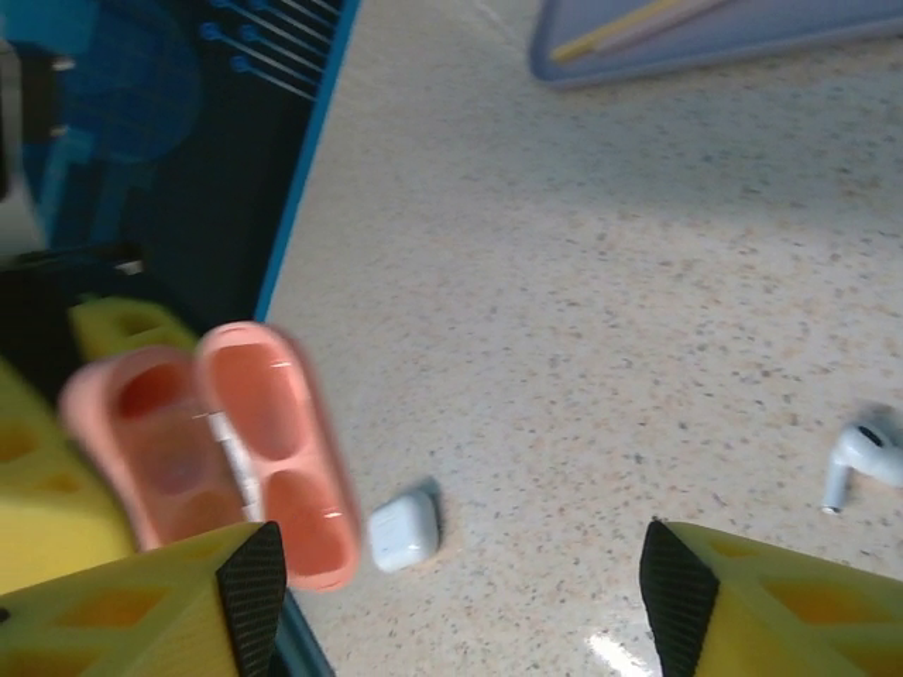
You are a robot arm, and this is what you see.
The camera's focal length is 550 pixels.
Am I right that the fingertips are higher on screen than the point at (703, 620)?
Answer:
yes
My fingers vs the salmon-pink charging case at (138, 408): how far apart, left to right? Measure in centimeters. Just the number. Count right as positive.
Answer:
-6.2
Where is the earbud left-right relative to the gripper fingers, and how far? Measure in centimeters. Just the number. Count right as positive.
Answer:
13.2
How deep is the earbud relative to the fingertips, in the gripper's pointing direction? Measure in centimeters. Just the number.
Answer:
7.7
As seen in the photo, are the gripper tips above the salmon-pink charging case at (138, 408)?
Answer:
no
